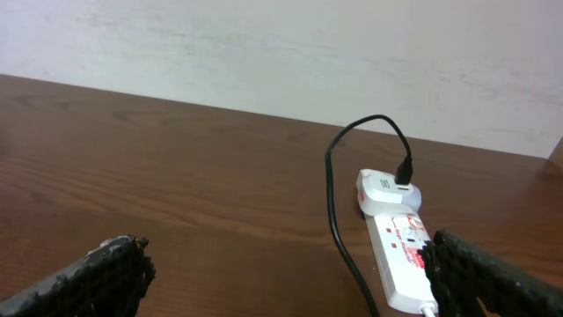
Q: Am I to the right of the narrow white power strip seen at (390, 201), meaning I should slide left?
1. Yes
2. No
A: 2
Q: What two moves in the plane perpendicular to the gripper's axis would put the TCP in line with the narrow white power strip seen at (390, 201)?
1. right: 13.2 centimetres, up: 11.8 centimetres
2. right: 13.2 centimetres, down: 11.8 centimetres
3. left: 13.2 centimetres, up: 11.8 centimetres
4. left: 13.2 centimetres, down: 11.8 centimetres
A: 2
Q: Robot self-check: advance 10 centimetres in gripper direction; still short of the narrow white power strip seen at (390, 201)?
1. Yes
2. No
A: 1
